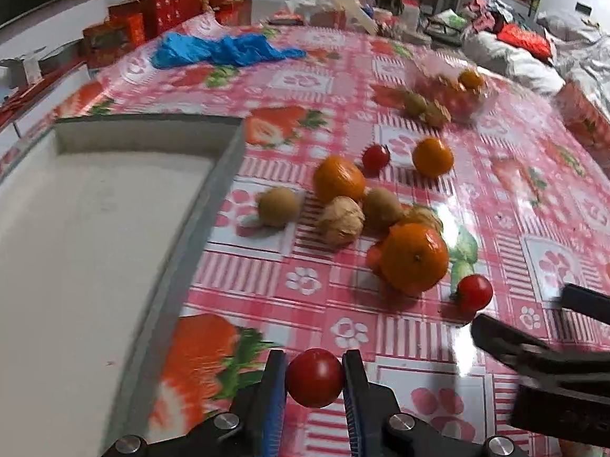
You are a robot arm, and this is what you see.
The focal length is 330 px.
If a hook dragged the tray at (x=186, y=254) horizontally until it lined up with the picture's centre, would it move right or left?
right
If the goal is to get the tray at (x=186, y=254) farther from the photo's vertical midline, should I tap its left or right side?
right
